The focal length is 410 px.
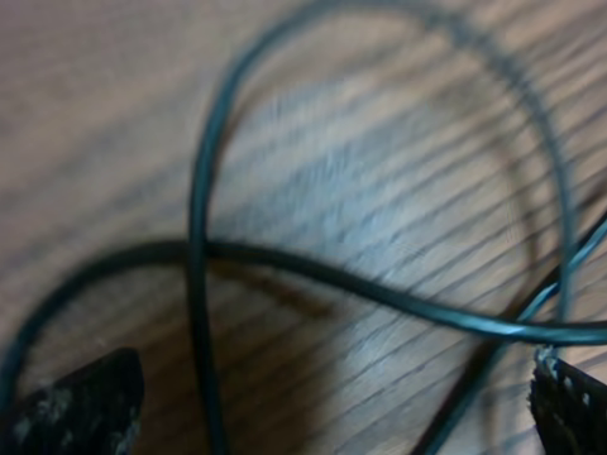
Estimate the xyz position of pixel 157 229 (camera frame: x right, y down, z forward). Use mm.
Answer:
(-39, 1, 114)

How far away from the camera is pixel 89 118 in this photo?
11.8 centimetres

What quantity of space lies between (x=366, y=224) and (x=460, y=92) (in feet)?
0.17

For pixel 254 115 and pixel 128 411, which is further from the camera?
pixel 254 115

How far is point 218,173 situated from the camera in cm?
11.7

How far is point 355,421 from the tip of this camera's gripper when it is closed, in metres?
0.02

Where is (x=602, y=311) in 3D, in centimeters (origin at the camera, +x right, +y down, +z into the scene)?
(9.1, 2.6, 11.6)

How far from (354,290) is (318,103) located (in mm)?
56

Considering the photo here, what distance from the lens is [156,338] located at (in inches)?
4.33

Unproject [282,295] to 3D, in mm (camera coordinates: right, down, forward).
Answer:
(-5, 18, 113)

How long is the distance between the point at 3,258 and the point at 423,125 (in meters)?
0.12

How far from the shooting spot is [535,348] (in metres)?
0.11

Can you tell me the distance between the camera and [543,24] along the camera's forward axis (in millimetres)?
129

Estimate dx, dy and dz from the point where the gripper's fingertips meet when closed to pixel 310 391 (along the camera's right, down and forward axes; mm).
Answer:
(-7, 10, 15)

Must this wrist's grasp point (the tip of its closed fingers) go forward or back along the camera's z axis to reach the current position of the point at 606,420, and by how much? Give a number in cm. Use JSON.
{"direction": "back", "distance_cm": 2.9}

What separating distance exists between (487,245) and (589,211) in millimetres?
37

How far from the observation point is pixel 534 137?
0.12 meters

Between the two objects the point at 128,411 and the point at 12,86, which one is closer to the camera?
the point at 128,411

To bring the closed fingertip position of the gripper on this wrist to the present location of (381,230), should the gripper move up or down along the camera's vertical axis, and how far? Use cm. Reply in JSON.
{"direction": "up", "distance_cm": 3.3}

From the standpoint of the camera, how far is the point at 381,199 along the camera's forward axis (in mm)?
118

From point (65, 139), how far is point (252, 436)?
93mm

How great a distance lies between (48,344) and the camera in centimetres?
10.9

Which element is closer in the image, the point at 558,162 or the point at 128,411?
the point at 128,411

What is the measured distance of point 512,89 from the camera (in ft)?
0.41

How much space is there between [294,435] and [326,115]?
89 mm
